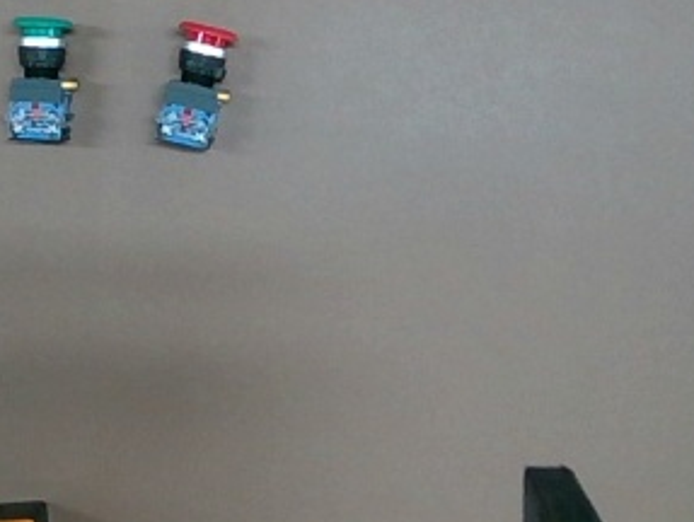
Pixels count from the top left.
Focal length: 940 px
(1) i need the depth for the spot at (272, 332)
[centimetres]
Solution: 62.9 centimeters.
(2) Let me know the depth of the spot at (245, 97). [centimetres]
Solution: 60.8 centimeters.
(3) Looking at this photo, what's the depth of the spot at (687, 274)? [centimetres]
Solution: 63.8 centimeters.
